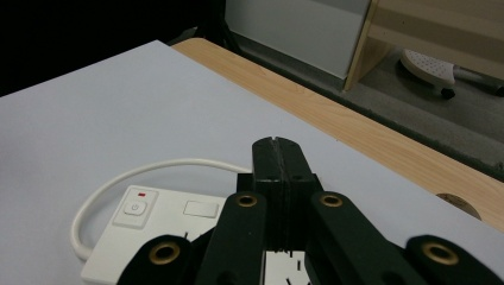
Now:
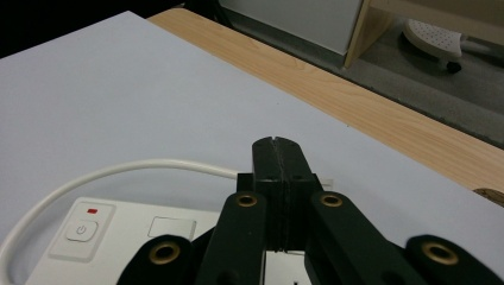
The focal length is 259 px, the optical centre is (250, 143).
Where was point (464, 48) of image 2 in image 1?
[458, 76]
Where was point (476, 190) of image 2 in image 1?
[439, 195]
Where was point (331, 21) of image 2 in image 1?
[332, 48]
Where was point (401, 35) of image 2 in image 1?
[398, 62]
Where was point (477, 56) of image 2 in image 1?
[470, 84]
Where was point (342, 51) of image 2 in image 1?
[342, 76]
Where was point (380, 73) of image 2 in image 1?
[379, 96]
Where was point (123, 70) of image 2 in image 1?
[154, 90]
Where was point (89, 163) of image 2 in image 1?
[132, 162]
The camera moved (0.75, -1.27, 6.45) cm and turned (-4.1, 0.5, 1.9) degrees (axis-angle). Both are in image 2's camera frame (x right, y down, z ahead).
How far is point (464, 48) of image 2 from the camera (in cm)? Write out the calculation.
In image 1: (458, 76)
Lens distortion: small
With the camera's turn undone = (458, 76) rotated by (4.1, -0.5, -1.9) degrees = (456, 49)
Disparity in x = 456 − 464 = -8 px, too small to triangulate
Depth by eye ≈ 153.1 cm
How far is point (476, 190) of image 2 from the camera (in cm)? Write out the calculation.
In image 1: (439, 195)
Lens distortion: small
With the camera's turn undone = (439, 195) rotated by (4.1, -0.5, -1.9) degrees = (435, 170)
Disparity in x = 435 − 476 = -41 px
Pixels from centre = 435 − 250 = 185 px
Depth = (focal length × move right − pixels from centre × move ahead) ÷ disparity = (259 × 0.75 − 185 × 6.45) ÷ (-41) = (194.25 − 1193.25) ÷ (-41) = -999 ÷ (-41) = 24.4 cm
